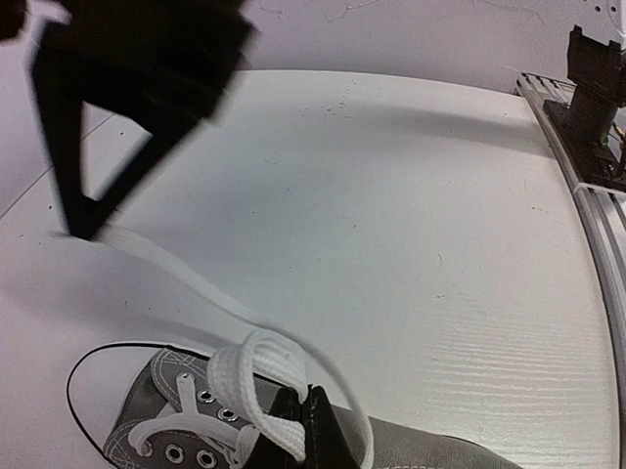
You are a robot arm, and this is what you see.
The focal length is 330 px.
In this picture, how far from the camera is the spot at (x=456, y=426)?
[A] 15.4 centimeters
[B] 7.5 centimeters
Answer: [A] 15.4 centimeters
Which one is farther, camera-wise: the spot at (x=332, y=207) or the spot at (x=156, y=343)?
[A] the spot at (x=332, y=207)
[B] the spot at (x=156, y=343)
Answer: [A] the spot at (x=332, y=207)
Camera-to-spot at (x=194, y=388) range?
[A] 14.1 centimeters
[B] 24.3 centimeters
Answer: [A] 14.1 centimeters
How far away does the spot at (x=153, y=102) sit from the point where this was shot?
[A] 5.5 centimeters
[B] 9.1 centimeters
Answer: [B] 9.1 centimeters
What's the distance from my viewpoint to the spot at (x=82, y=303)?
[A] 234.7 centimeters
[B] 50.9 centimeters
[C] 23.7 centimeters
[D] 109.3 centimeters
Answer: [C] 23.7 centimeters
The spot at (x=144, y=219) is how far from the camera?
[A] 30.4 centimeters
[B] 51.4 centimeters
Answer: [A] 30.4 centimeters
